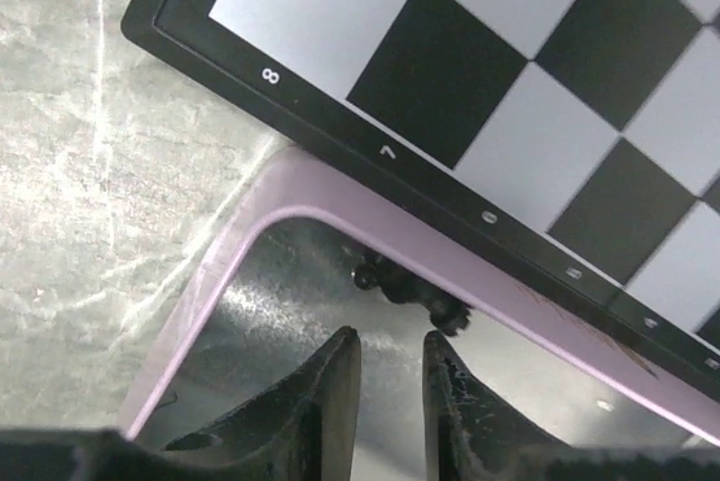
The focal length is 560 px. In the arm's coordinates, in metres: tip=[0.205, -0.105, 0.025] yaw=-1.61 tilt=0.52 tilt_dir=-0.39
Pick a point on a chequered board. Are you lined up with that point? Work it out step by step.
Chequered board: pixel (698, 110)
Going straight down, the gripper lands at: (380, 306)
Gap right in the picture ≈ 0.082 m
Gap up in the picture ≈ 0.057 m
Picture right, in the arm's axes = (cos(yaw), sin(yaw)) = (cos(-1.61), sin(-1.61)) = (-0.039, -0.999)
Picture up, in the arm's axes = (-sin(yaw), cos(yaw)) = (0.999, -0.039)
Move = gap right × picture right + gap up × picture up = 0.082 × (-0.039, -0.999) + 0.057 × (0.999, -0.039) = (0.054, -0.084) m
Target = tip + move = (0.205, -0.105) + (0.054, -0.084) = (0.259, -0.189) m
Distance to move = √(0.054² + (-0.084)²) = 0.100 m
Lined up (within 0.02 m)? 0.100 ≥ 0.02, so no
